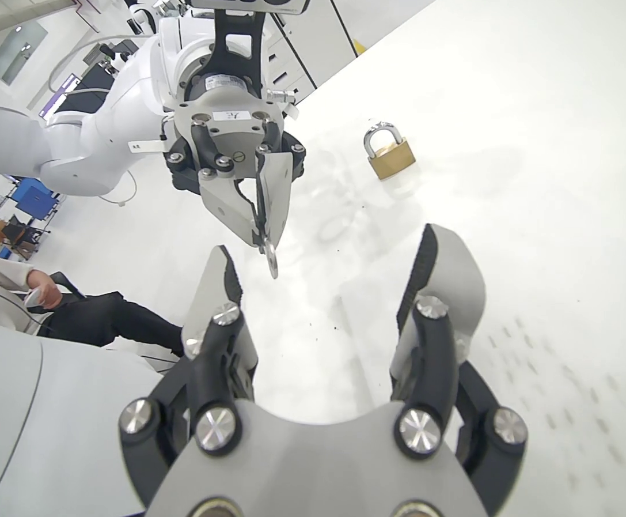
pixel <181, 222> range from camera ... 2412 mm.
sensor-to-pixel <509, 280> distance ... 196 mm.
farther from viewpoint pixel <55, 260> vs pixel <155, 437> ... Pixel <55, 260>.
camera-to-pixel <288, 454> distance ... 55 mm.
